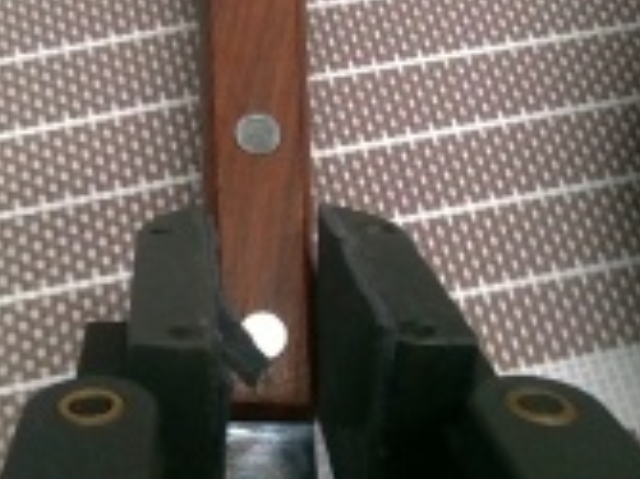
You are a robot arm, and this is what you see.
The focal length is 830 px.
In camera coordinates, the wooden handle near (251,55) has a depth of 4.1 in.
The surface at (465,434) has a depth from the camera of 3.1 in.
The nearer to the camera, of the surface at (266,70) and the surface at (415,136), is the surface at (266,70).
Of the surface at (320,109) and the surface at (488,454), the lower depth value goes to the surface at (488,454).
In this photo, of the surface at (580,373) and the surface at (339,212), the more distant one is the surface at (580,373).
